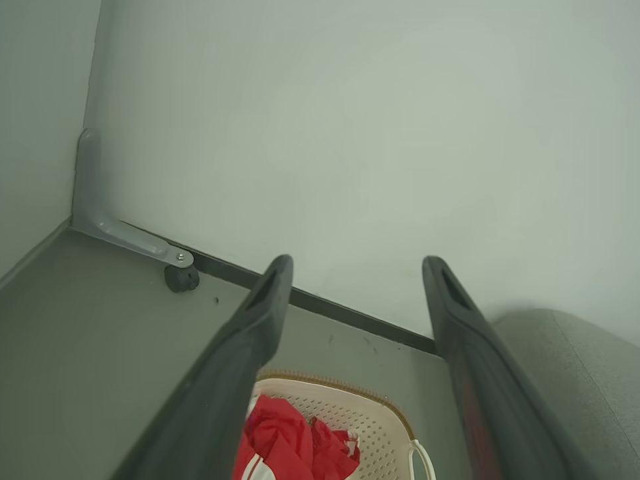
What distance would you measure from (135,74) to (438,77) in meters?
0.466

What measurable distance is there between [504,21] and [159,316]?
2.434 feet

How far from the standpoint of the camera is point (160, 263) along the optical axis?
705mm

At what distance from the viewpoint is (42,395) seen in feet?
1.492

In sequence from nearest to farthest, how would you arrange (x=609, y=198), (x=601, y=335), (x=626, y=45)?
(x=626, y=45) < (x=609, y=198) < (x=601, y=335)

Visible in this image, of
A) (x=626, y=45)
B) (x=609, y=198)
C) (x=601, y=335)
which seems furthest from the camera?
(x=601, y=335)

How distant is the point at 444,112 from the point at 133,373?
652mm

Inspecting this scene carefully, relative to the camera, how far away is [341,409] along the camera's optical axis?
0.517 metres

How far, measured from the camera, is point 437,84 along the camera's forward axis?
0.481 meters

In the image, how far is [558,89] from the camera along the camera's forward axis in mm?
460

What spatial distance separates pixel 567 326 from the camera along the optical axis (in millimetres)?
613

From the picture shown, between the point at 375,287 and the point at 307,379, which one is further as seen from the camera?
the point at 375,287

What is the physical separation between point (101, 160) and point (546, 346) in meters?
0.921

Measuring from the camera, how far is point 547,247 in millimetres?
626

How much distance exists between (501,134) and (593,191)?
0.766 feet

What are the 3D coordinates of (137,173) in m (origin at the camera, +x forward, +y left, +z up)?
(0.623, 0.330, 0.121)

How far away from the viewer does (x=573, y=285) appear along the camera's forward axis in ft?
2.219

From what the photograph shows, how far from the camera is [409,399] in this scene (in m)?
0.719

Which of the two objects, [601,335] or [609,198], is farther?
[601,335]

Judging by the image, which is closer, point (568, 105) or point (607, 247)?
point (568, 105)

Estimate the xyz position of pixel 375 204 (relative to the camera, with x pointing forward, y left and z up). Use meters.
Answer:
(0.613, -0.111, 0.069)

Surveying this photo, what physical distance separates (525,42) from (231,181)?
52.3cm

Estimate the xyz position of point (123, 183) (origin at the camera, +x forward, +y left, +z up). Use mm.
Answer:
(639, 363, 105)
